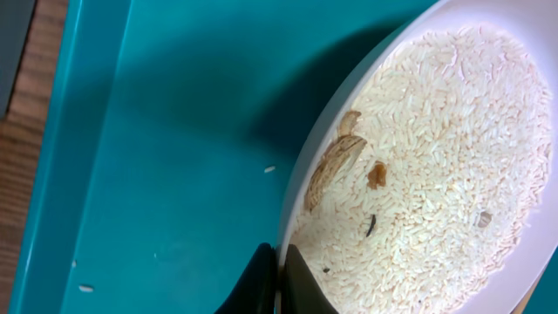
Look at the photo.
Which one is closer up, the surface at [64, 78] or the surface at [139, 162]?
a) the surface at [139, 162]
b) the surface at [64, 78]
b
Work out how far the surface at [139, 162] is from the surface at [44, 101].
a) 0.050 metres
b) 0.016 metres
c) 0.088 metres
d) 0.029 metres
a
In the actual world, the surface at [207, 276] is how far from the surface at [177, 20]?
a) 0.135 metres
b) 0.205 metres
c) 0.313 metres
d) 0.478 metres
a
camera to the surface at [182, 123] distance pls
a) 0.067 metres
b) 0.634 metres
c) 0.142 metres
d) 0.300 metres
c
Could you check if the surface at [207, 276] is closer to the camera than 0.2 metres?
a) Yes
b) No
a
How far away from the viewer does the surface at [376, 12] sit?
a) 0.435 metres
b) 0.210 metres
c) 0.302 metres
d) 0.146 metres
d
